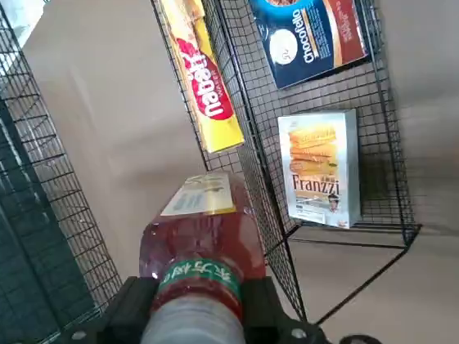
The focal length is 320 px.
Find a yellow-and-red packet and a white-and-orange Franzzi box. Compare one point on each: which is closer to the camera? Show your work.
Yellow-and-red packet: pixel (200, 78), depth ~ 28.4 cm
White-and-orange Franzzi box: pixel (320, 167), depth ~ 42.6 cm
Comparison: 28.4 < 42.6
Closer: yellow-and-red packet
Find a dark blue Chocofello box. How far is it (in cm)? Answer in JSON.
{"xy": [308, 29], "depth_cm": 35.9}
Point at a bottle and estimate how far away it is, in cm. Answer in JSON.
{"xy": [202, 238], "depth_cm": 15.4}
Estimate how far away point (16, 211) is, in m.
1.458
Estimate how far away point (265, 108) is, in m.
0.499
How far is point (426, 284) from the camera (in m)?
0.439
